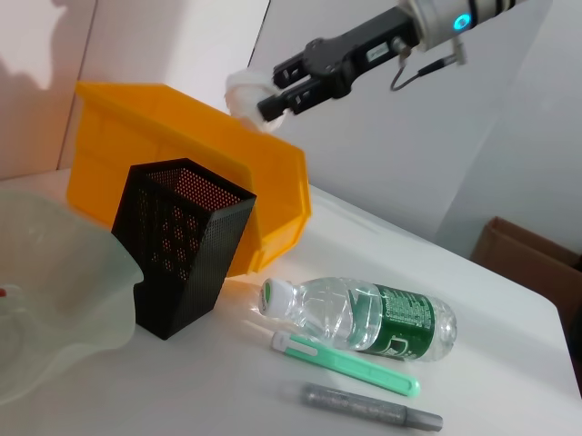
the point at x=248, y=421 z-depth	35.9 cm.
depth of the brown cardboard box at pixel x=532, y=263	250.2 cm.
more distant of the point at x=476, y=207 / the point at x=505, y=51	The point at x=476, y=207.
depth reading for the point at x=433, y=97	86.0 cm.
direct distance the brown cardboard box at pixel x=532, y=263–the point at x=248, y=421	242.4 cm.
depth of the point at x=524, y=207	276.2 cm.
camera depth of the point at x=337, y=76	50.2 cm.
